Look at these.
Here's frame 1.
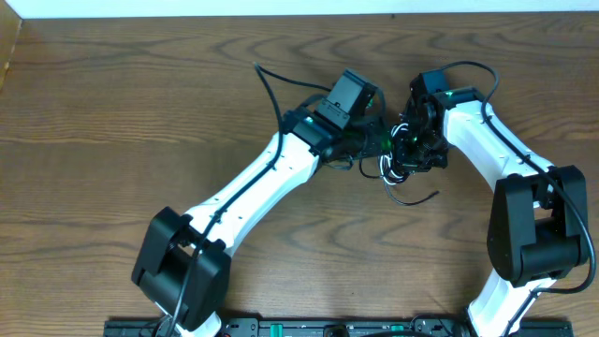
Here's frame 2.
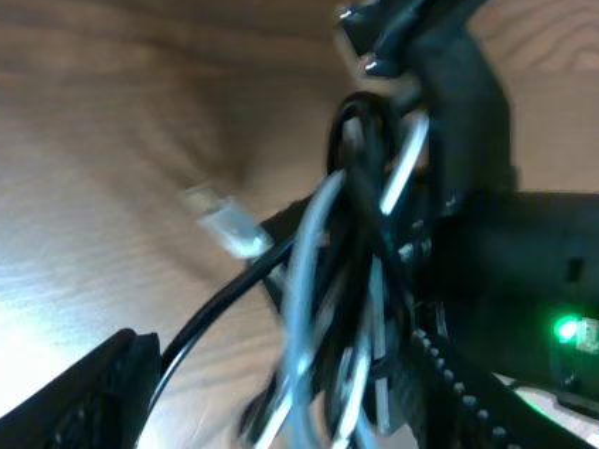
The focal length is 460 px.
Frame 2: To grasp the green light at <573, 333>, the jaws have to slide right.
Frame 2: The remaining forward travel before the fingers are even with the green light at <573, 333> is 0.9 centimeters.
